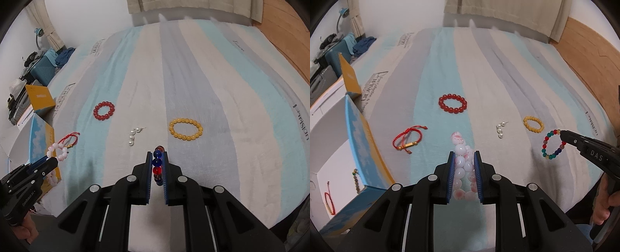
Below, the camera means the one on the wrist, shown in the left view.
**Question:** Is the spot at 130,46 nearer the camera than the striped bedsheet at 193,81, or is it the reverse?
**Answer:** striped bedsheet at 193,81

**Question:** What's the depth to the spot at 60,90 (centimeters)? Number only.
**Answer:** 51.1

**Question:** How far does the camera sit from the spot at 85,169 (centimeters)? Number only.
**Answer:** 24.3

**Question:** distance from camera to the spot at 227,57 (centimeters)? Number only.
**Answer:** 40.3

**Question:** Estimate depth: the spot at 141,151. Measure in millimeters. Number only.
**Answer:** 249

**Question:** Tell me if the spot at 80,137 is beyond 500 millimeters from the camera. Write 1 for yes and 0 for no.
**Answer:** 0

